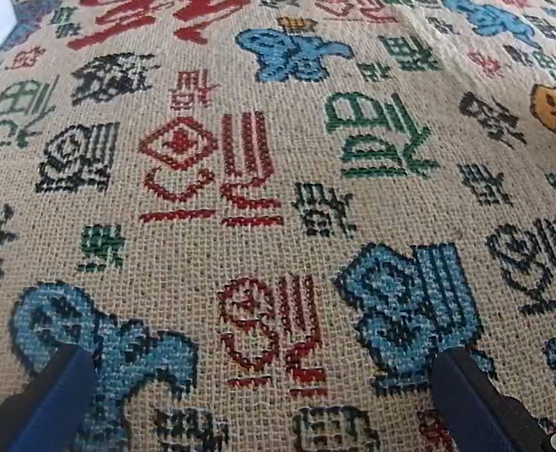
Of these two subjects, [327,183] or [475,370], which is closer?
[475,370]

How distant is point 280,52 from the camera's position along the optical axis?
0.209 m

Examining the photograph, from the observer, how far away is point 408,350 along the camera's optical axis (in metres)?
0.116

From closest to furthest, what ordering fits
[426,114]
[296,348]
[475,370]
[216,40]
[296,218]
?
[475,370], [296,348], [296,218], [426,114], [216,40]

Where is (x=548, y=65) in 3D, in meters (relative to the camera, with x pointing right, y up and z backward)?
(0.177, 0.104, -0.228)

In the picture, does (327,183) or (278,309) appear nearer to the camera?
(278,309)

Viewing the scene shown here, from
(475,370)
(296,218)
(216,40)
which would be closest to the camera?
(475,370)

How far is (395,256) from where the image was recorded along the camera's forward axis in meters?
0.136

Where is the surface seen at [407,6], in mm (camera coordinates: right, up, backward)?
(88, 148, -256)

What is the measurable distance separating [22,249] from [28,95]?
0.102 m

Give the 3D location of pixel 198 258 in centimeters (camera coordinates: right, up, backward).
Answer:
(-2.5, -1.0, -13.3)

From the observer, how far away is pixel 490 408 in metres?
0.079

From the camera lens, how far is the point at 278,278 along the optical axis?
0.130m

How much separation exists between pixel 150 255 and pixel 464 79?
0.575ft

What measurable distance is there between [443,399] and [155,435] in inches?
2.96

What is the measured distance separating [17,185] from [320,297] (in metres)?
0.125

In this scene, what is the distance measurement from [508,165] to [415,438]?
0.395 ft

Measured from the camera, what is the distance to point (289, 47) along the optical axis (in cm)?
21.3

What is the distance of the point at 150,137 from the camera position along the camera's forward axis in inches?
6.57

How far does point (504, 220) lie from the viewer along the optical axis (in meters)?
0.146

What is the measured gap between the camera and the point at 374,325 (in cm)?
12.1

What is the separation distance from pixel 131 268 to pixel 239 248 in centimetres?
3.5

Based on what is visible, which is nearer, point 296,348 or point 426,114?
point 296,348
